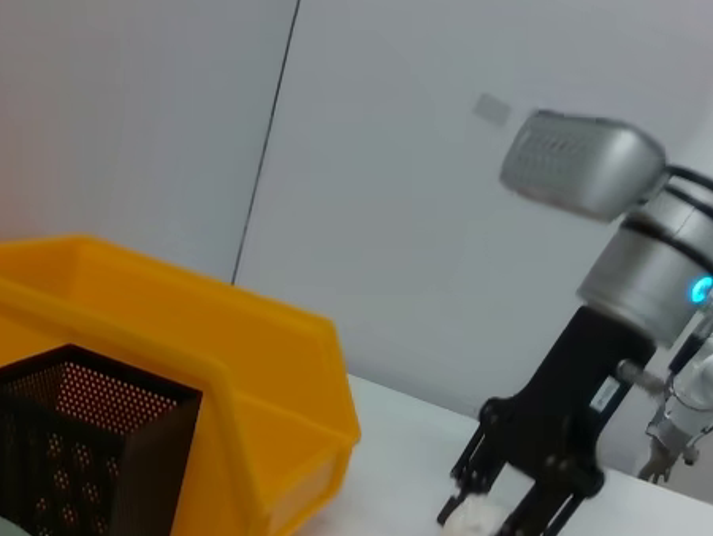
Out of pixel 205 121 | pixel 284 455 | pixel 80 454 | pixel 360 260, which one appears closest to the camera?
pixel 80 454

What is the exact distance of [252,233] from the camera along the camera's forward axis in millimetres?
908

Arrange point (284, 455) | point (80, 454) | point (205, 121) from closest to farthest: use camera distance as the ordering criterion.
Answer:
1. point (80, 454)
2. point (284, 455)
3. point (205, 121)

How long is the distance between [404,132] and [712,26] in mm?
255

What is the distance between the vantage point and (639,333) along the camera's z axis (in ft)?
1.653

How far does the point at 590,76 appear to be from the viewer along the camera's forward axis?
813 millimetres

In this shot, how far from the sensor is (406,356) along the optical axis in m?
0.886

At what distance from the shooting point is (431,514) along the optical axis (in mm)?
625

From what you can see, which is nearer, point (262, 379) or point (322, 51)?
point (262, 379)

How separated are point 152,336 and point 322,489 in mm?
146

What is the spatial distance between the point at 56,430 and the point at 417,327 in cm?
54.1

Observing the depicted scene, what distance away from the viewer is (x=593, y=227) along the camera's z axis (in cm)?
82.8

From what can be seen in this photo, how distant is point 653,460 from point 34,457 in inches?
72.05

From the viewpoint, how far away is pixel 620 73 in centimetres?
80.7

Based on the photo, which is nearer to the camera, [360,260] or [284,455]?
[284,455]

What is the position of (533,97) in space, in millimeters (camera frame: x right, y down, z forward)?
(147, -142, 827)

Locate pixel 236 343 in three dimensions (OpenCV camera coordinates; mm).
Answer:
(-72, 45, 573)

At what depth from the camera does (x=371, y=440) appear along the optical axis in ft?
2.384

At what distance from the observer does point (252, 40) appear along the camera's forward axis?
809 millimetres

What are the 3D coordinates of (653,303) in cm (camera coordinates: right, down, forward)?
(15.0, 1.8, 50.2)

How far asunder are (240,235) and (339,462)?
0.400m

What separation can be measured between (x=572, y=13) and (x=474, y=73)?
0.090 m

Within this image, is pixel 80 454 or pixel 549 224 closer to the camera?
pixel 80 454
